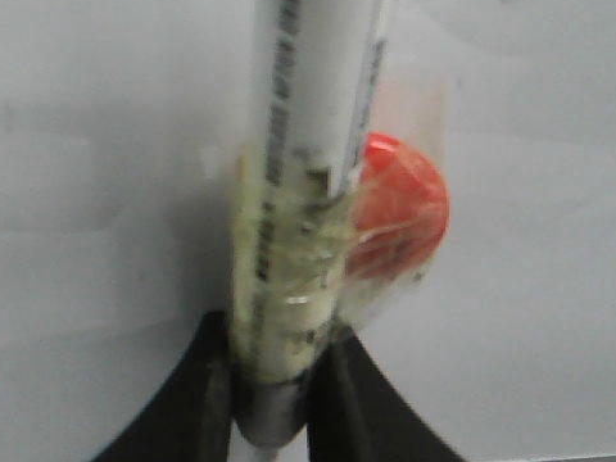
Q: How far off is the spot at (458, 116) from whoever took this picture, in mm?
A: 102
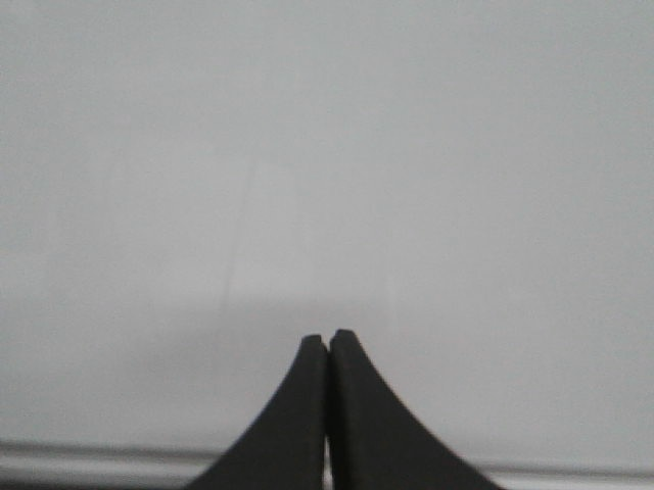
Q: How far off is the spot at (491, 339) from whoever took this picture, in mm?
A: 248
